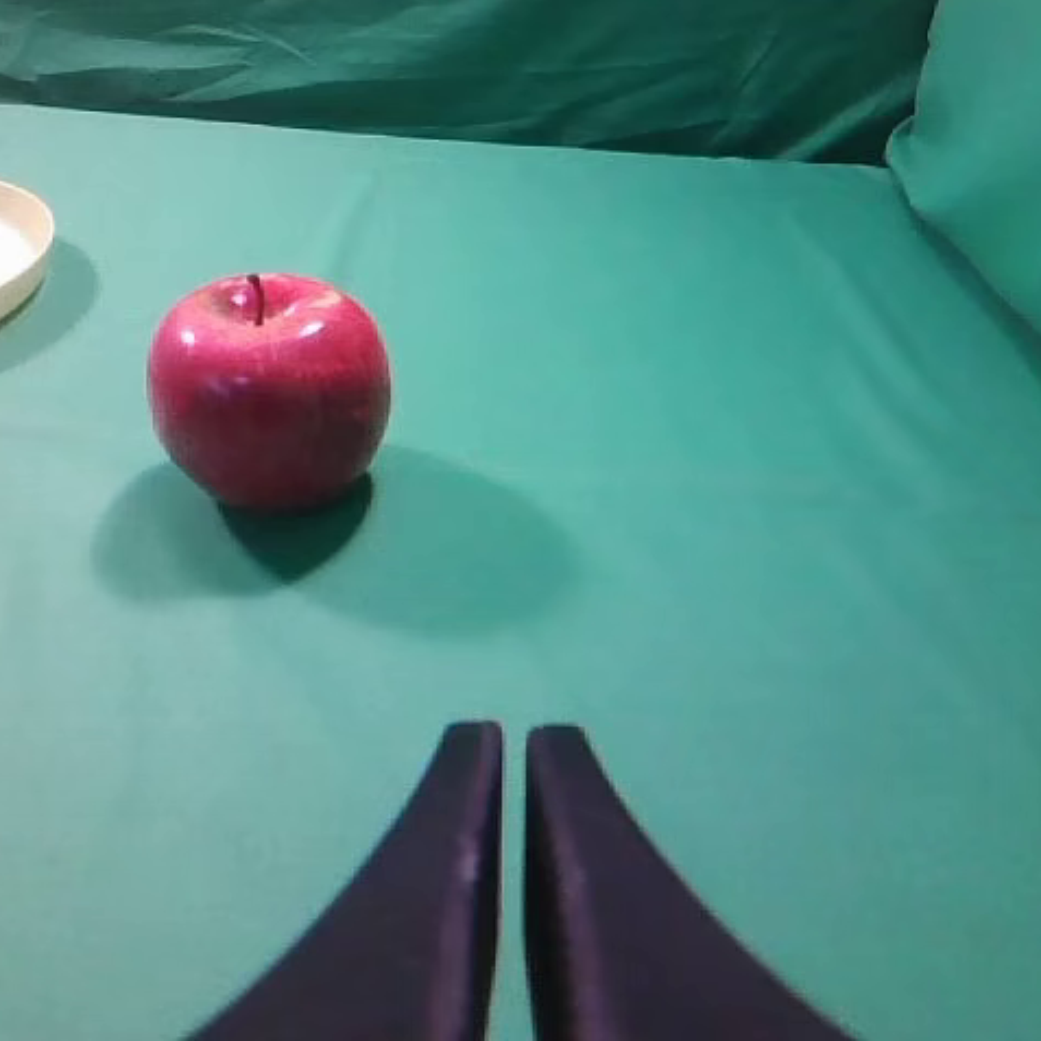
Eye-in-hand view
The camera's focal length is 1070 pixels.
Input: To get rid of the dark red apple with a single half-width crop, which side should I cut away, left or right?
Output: left
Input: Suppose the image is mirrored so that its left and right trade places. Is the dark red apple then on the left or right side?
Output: right
